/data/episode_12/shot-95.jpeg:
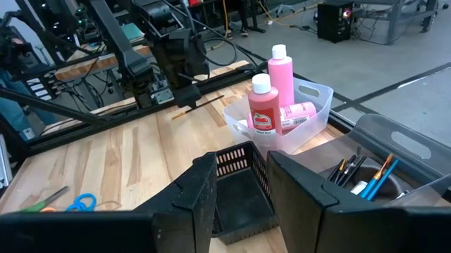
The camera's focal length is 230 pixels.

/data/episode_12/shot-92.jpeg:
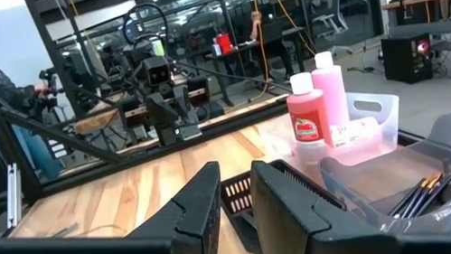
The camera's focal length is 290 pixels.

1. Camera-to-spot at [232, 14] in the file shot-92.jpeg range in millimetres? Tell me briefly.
Somewhere near 4007 mm.
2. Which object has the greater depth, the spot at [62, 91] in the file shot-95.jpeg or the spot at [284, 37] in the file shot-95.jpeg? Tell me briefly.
I think the spot at [284, 37] in the file shot-95.jpeg.
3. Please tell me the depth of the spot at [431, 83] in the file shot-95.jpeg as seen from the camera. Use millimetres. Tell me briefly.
That's 2045 mm.
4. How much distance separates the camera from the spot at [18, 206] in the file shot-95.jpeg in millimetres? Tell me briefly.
I'd estimate 476 mm.
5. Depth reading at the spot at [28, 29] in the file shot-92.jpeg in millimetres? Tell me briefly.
It's roughly 2854 mm from the lens.
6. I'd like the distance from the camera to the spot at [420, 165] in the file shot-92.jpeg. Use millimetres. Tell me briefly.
It's about 385 mm away.
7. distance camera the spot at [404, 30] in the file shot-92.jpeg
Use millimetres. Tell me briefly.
3515 mm from the camera.
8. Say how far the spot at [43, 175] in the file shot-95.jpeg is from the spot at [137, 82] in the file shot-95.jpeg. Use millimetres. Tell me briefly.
Straight line: 323 mm.
